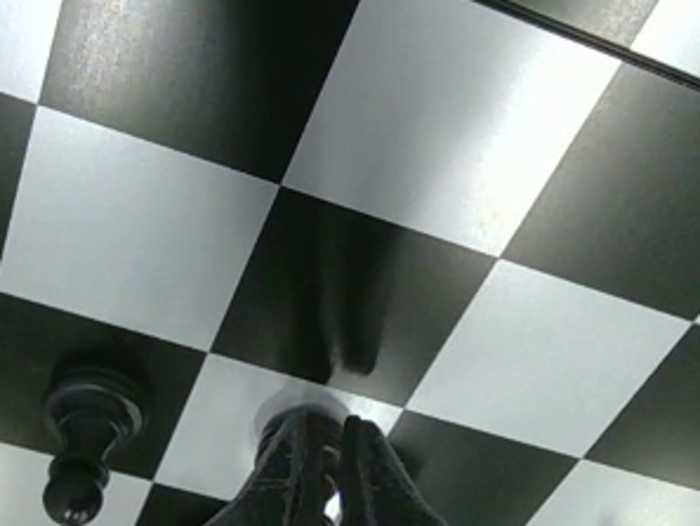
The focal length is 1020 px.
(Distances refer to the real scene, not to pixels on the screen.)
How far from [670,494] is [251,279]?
8.2cm

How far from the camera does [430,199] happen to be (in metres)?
0.134

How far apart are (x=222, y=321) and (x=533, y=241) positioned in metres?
0.045

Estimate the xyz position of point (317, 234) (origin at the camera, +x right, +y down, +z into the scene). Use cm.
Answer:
(-0.4, -0.4, 13.7)

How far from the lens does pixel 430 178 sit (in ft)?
0.432

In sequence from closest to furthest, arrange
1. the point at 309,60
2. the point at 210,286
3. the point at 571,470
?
the point at 309,60 < the point at 210,286 < the point at 571,470

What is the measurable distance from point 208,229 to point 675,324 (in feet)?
0.223

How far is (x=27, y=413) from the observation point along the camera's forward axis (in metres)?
0.158

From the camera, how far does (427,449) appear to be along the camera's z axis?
0.536ft

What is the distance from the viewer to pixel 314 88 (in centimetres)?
12.4

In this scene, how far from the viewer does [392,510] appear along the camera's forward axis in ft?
0.341

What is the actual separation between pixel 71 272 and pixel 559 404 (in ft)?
0.248

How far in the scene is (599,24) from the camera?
119 millimetres

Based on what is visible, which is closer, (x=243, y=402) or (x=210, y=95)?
(x=210, y=95)

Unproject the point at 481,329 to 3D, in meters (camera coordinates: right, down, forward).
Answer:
(0.019, 0.010, 0.148)

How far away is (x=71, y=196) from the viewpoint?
0.134 meters

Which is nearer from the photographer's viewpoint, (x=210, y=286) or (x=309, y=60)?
(x=309, y=60)

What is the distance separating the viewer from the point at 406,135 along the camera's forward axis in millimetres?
128

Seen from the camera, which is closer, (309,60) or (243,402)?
(309,60)

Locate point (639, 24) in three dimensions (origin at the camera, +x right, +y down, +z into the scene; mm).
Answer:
(33, -27, 120)

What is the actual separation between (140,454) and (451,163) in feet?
0.236

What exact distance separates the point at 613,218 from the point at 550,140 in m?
0.015

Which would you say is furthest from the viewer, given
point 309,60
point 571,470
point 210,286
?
point 571,470
